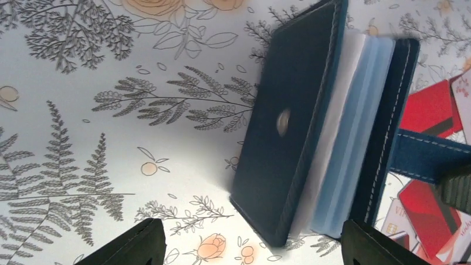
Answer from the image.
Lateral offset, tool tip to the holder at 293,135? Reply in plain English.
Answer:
Measured sideways from the fingers, the position of the holder at 293,135 is 0.017 meters to the right.
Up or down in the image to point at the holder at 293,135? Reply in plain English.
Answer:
Judging by the wrist camera, the tool tip reaches alignment with the holder at 293,135 by moving up.
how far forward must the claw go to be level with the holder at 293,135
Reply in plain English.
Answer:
The forward distance from the fingertips along the gripper's axis to the holder at 293,135 is 0.031 meters.
